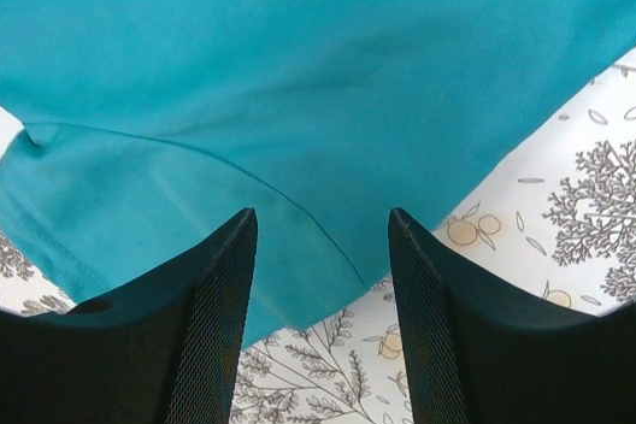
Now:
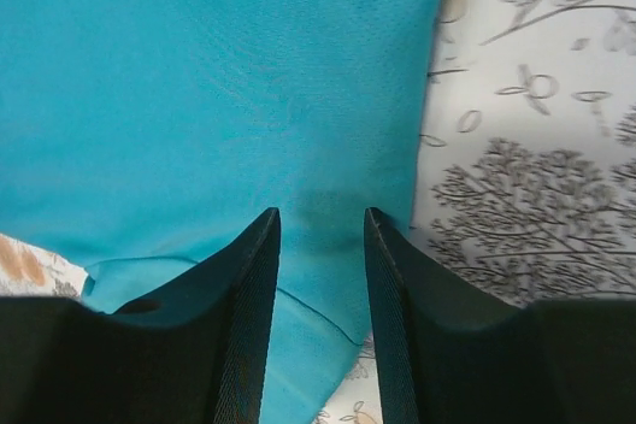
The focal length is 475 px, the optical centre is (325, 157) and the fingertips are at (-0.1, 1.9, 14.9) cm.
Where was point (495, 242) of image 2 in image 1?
[607, 205]
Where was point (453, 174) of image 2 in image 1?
[601, 147]
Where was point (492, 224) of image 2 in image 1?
[611, 191]
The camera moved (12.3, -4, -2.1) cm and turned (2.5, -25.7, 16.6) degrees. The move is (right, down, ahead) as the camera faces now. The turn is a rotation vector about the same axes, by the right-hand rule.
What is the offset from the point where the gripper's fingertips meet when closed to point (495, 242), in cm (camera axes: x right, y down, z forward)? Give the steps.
Match in image 1: (607, 205)
Lens distortion: small
Corrected for the turn = (607, 205) rotated by (-2.5, 25.7, -16.6) degrees = (1046, 87)
Disparity in x = 1046 - 495 = 551 px
Pixels from centre = 1046 - 325 = 721 px
Depth = (focal length × move right - pixels from centre × move ahead) / disparity = (475 × 12.3 - 721 × (-2.1)) / 551 = (5842.5 - (-1514.1)) / 551 = 7356.6 / 551 = 13.4 cm
Right of the camera = (x - centre x) × depth / focal length = (495 - 325) × 13.4 / 475 = 4.8 cm
Down from the camera = (y - centre y) × depth / focal length = (242 - 157) × 13.4 / 475 = 2.4 cm
Offset = (right, down, depth) - fingertips = (4.8, 2.4, 13.4) - (-0.1, 1.9, 14.9) = (4.9, 0.5, -1.5) cm
Between the fingers? maybe
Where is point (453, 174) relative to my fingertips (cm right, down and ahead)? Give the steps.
Match in image 1: (601, 147)
Lens distortion: small
Corrected for the turn = (601, 147) rotated by (-2.5, 25.7, -16.6) degrees = (995, 7)
Disparity in x = 995 - 453 = 542 px
Pixels from centre = 995 - 325 = 670 px
Depth = (focal length × move right - pixels from centre × move ahead) / disparity = (475 × 12.3 - 670 × (-2.1)) / 542 = (5842.5 - (-1407)) / 542 = 7249.5 / 542 = 13.4 cm
Right of the camera = (x - centre x) × depth / focal length = (453 - 325) × 13.4 / 475 = 3.6 cm
Down from the camera = (y - centre y) × depth / focal length = (174 - 157) × 13.4 / 475 = 0.5 cm
Offset = (right, down, depth) - fingertips = (3.6, 0.5, 13.4) - (-0.1, 1.9, 14.9) = (3.7, -1.4, -1.5) cm
Between the fingers? no
